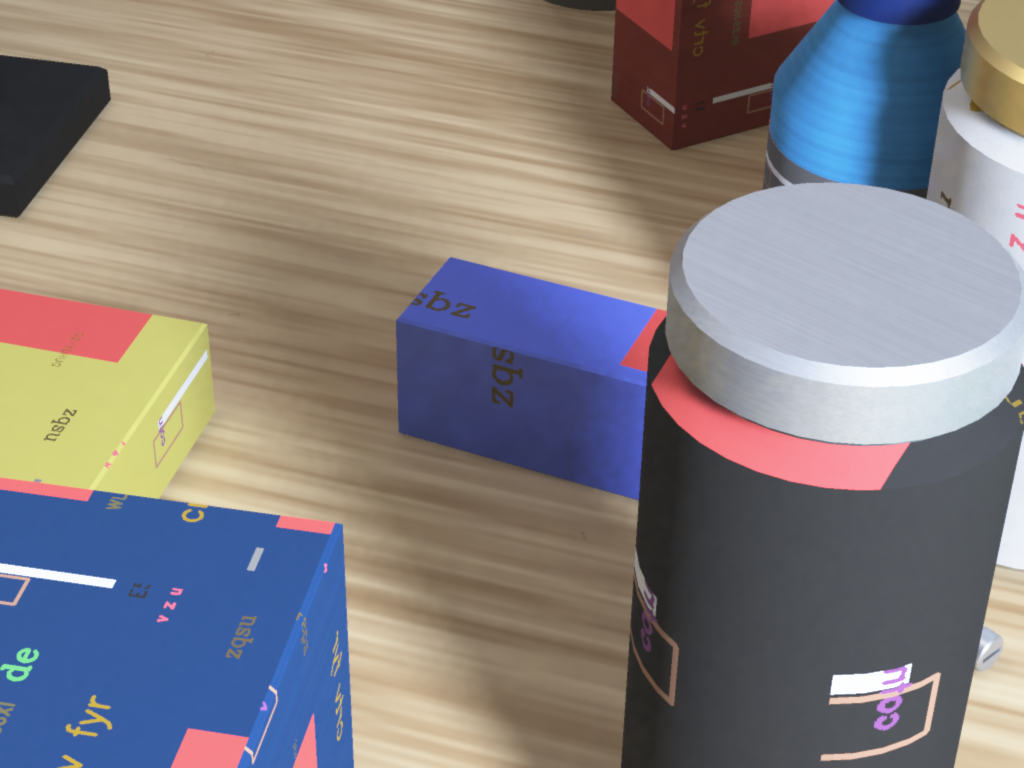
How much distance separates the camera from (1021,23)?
439 mm

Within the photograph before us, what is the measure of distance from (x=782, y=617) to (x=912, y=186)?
0.613ft

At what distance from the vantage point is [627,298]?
58.3 cm

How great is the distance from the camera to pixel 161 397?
0.497 metres

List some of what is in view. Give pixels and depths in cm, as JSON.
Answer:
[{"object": "jar", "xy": [822, 482], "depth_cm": 31.4}]

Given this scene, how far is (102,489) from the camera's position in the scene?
0.471m

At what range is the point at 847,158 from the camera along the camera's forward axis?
0.487m

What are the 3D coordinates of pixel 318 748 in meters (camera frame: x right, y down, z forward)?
(-0.025, 0.047, 0.261)

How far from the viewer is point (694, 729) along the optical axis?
357 millimetres

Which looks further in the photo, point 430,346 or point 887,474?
point 430,346

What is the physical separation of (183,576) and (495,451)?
273mm

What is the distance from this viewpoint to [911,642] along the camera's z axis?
1.104 ft

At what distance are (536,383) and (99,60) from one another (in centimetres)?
26.7

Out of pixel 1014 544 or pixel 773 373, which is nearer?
pixel 773 373

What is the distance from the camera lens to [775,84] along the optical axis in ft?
1.655

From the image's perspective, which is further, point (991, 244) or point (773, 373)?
point (991, 244)

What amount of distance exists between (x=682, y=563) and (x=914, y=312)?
0.058m

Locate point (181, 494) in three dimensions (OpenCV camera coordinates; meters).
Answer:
(-0.083, 0.028, 0.510)
